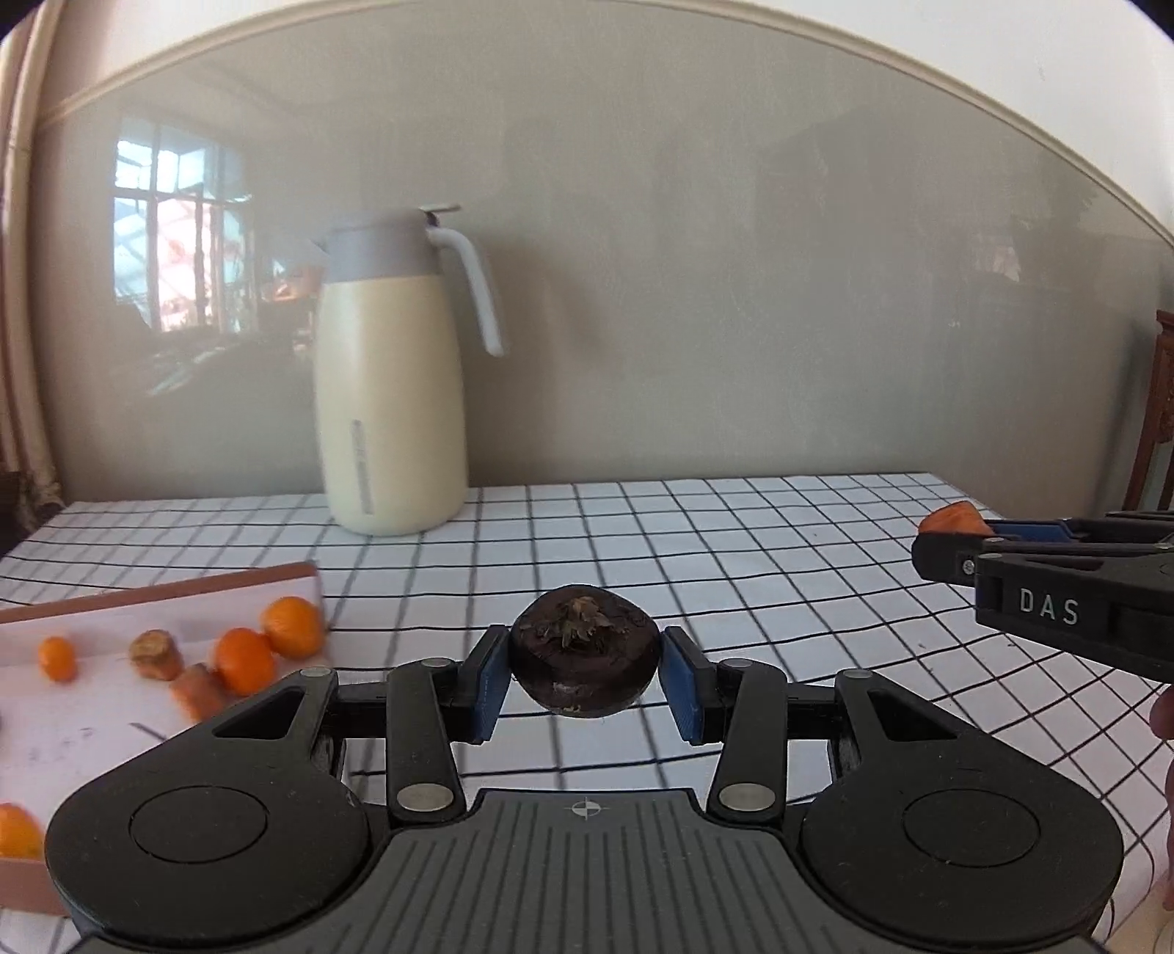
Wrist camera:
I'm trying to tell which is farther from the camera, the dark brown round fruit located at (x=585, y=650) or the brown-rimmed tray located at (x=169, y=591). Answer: the brown-rimmed tray
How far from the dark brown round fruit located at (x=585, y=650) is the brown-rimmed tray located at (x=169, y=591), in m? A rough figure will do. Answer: 0.31 meters
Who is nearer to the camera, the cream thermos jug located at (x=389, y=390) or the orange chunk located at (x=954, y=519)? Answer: the orange chunk
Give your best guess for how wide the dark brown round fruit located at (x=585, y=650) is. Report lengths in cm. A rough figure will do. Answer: 4 centimeters
